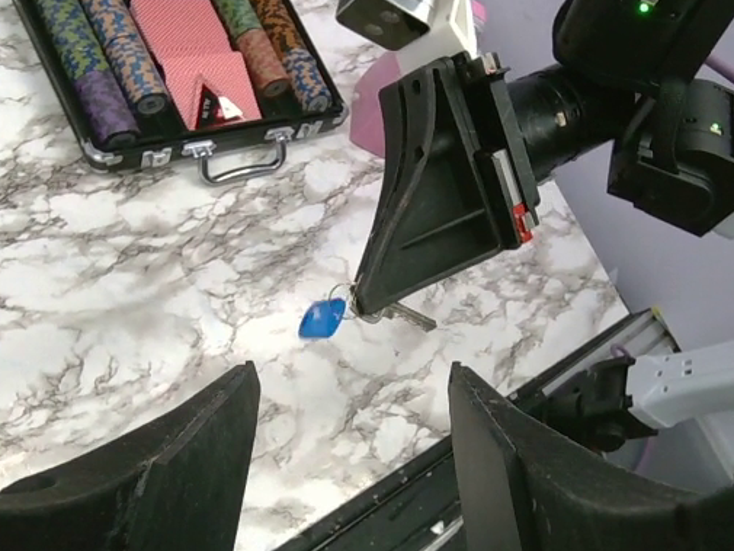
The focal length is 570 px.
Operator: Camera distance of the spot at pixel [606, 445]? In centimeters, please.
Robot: 60.8 cm
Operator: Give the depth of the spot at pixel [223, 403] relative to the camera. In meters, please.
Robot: 0.113 m
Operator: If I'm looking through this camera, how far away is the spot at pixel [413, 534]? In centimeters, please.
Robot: 56.6 cm
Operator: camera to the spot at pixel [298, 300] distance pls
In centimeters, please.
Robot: 60.9 cm
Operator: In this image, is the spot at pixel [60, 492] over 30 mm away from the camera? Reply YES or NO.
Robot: YES
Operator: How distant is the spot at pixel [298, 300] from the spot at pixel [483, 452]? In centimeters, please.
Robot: 51.8 cm
